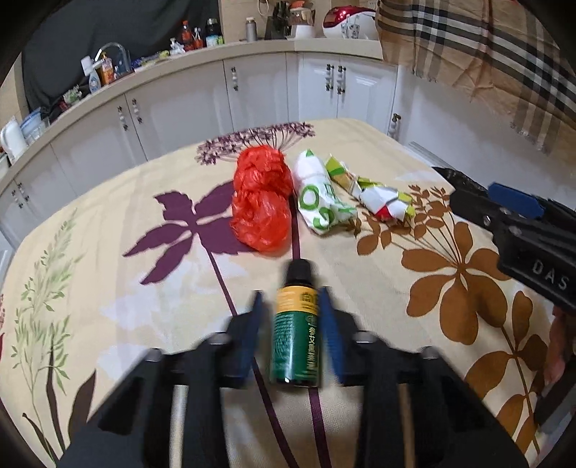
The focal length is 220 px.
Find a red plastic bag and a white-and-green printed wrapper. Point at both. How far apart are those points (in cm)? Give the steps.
Red plastic bag: pixel (262, 179), depth ~ 15.2 cm
White-and-green printed wrapper: pixel (320, 208), depth ~ 15.4 cm
Difference in the image plane ~ 4.6 cm
Depth difference = 15.4 - 15.2 = 0.2 cm
Straight-line distance = sqrt(difference in the image plane**2 + depth difference**2) = sqrt(4.6**2 + 0.2**2) = 4.6 cm
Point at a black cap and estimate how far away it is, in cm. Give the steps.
Position in the image: (298, 272)
Edges: (286, 271), (311, 272)
Size in pixels = sqrt((311 - 286)**2 + (272 - 271)**2) = 25 px
Physical size ~ 1.4 cm
Depth = focal length * physical size / size in pixels = 220 * 1.4 / 25 = 12.3 cm
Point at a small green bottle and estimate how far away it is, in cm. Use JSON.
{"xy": [295, 340], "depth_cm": 9.6}
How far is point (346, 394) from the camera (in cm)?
9.3
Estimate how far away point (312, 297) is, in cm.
11.2
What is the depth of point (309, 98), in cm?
87.3
